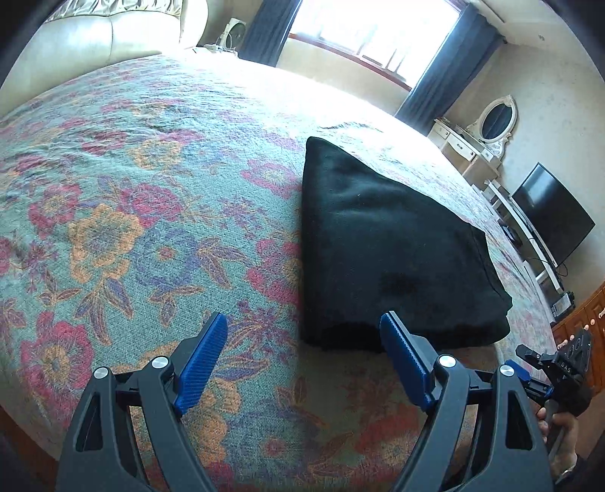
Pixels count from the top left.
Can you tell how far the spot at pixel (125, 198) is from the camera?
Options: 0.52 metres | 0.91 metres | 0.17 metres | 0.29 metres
0.17 metres
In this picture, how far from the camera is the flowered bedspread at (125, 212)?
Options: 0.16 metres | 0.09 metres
0.16 metres
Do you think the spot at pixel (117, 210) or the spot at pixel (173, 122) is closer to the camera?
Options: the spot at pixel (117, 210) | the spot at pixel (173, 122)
the spot at pixel (117, 210)
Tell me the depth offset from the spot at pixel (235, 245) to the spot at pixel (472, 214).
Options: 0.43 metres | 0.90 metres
0.43 metres
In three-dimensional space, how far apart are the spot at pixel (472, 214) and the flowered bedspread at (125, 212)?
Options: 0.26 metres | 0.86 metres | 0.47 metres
0.86 metres
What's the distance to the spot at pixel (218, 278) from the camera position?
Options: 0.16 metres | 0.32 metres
0.16 metres
